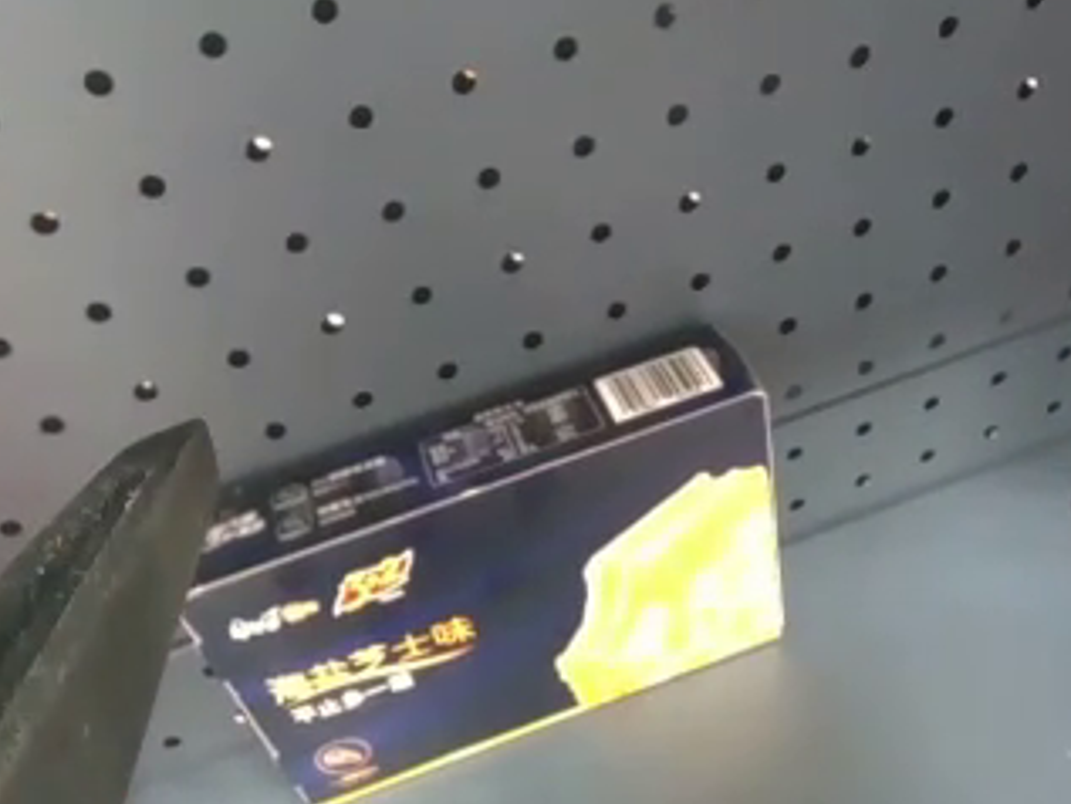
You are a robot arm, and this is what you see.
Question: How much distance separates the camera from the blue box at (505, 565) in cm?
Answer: 31.8cm

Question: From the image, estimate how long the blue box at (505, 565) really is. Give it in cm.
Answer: 16.7cm

